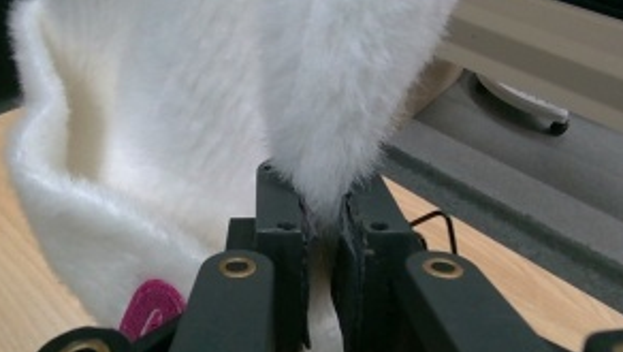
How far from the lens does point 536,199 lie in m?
1.513

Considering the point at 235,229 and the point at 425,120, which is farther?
the point at 425,120

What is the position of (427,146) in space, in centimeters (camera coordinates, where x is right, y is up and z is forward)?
(40.1, 10.5, 165.2)

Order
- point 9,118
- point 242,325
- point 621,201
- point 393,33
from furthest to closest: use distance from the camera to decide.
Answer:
point 621,201 → point 9,118 → point 393,33 → point 242,325

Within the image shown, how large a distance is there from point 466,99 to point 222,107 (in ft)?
6.328

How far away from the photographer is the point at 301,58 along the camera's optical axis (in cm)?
9.2

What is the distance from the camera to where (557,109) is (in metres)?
1.764

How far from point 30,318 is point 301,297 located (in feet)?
1.224

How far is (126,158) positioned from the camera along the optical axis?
6.33 inches

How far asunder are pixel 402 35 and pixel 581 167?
1831 millimetres

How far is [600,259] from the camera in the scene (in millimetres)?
1359

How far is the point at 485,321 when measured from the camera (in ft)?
0.205

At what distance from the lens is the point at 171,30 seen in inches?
5.33

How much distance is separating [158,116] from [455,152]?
158.9 cm

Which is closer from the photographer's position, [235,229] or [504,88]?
[235,229]

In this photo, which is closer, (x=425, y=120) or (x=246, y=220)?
(x=246, y=220)

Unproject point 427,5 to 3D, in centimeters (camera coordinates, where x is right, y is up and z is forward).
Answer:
(2.2, 3.2, 8.8)

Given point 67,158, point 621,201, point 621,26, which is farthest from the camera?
point 621,201

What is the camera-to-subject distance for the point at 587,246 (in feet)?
4.558

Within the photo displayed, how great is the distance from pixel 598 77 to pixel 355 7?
1.389 metres

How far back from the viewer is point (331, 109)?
9.3 centimetres

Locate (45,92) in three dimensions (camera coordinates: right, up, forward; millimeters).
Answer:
(-93, 29, 154)

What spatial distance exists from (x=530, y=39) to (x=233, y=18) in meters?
1.372
